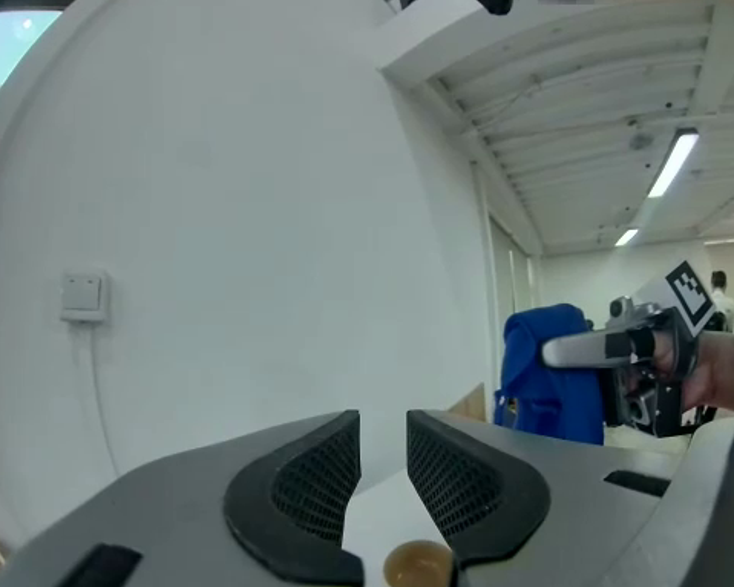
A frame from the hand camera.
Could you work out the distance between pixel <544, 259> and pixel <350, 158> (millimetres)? 5788
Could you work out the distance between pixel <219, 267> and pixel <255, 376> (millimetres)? 248
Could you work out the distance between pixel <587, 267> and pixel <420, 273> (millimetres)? 5612
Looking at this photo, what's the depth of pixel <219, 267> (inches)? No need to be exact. 17
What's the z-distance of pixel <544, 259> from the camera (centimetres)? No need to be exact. 462
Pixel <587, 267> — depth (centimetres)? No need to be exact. 396
